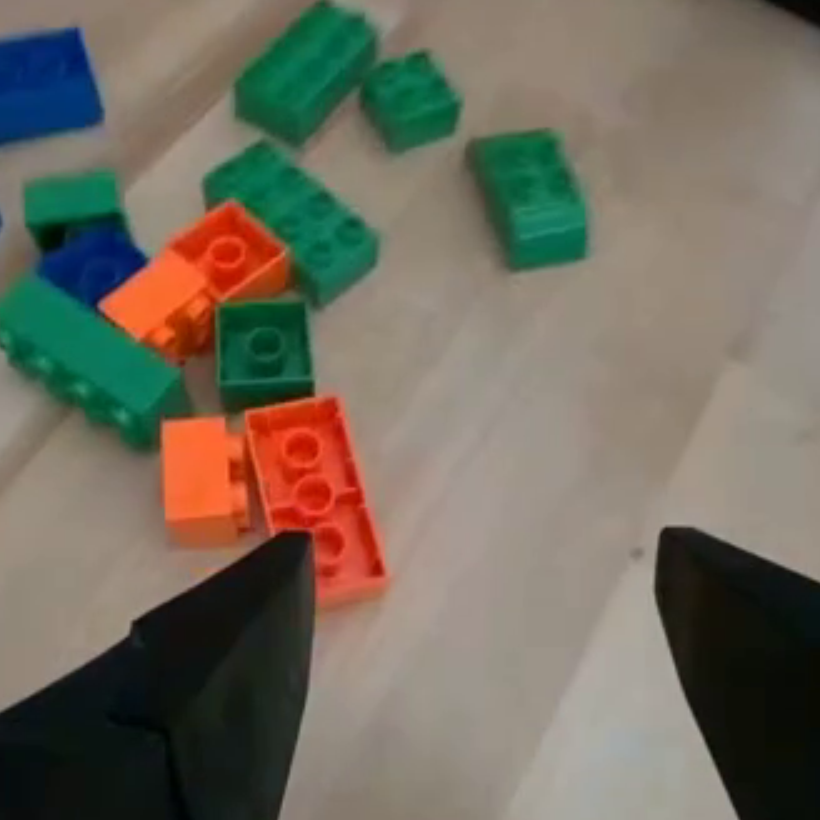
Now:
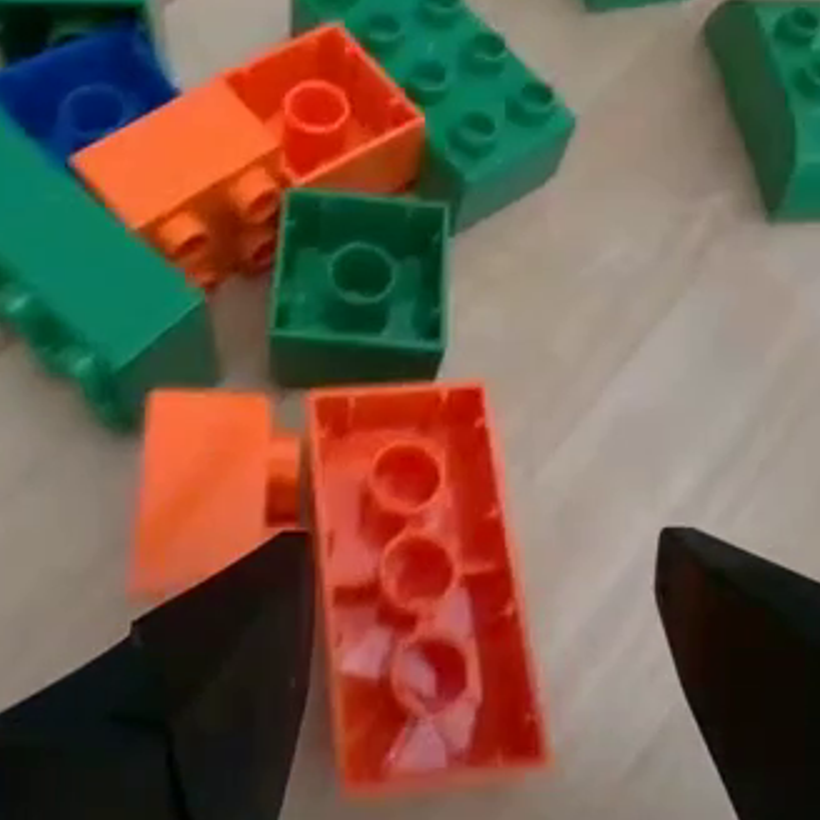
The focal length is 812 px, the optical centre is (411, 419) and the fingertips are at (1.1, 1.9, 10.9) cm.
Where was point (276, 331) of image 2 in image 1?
[221, 382]
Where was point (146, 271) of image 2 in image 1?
[147, 360]
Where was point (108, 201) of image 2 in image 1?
[121, 326]
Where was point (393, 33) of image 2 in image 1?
[265, 200]
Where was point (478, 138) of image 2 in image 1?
[322, 256]
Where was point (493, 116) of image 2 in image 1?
[329, 242]
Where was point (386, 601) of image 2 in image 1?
[296, 510]
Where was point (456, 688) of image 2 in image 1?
[338, 550]
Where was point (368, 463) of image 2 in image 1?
[281, 445]
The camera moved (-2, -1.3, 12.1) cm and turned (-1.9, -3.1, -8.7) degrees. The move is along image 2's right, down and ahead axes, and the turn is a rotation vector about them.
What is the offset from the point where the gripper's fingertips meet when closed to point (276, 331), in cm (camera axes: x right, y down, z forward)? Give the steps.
Same point in image 1: (221, 382)
Lens distortion: small
Without the rotation = (221, 382) rotated by (1.9, 3.1, 8.7) degrees = (276, 331)
Parallax in x = 276 − 276 = 0 px, too small to triangulate
Depth ≈ 14.0 cm
Right of the camera = (x − centre x) × depth ÷ focal length = (276 − 411) × 14.0 ÷ 812 = -2.3 cm
Down from the camera = (y − centre y) × depth ÷ focal length = (331 − 419) × 14.0 ÷ 812 = -1.5 cm
From the fingertips = (right, down, depth) − fingertips = (-2.3, -1.5, 14.0) − (1.1, 1.9, 10.9) = (-3.4, -3.4, 3.1) cm
Would closing now pinch that exact spot? no
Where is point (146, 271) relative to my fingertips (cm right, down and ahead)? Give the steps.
Same point in image 1: (147, 360)
Lens distortion: small
Without the rotation = (147, 360) rotated by (1.9, 3.1, 8.7) degrees = (208, 299)
Parallax in x = 208 − 146 = 62 px
Pixels from centre = 208 − 411 = -203 px
Depth = (focal length × move right − pixels from centre × move ahead) ÷ parallax = (812 × (-2) − (-203) × 12.1) ÷ 62 = (-1624 − (-2456.3)) ÷ 62 = 832.3 ÷ 62 = 13.4 cm
Right of the camera = (x − centre x) × depth ÷ focal length = (146 − 411) × 13.4 ÷ 812 = -4.4 cm
Down from the camera = (y − centre y) × depth ÷ focal length = (271 − 419) × 13.4 ÷ 812 = -2.4 cm
From the fingertips = (right, down, depth) − fingertips = (-4.4, -2.4, 13.4) − (1.1, 1.9, 10.9) = (-5.5, -4.3, 2.5) cm
Would closing now pinch that exact spot? no
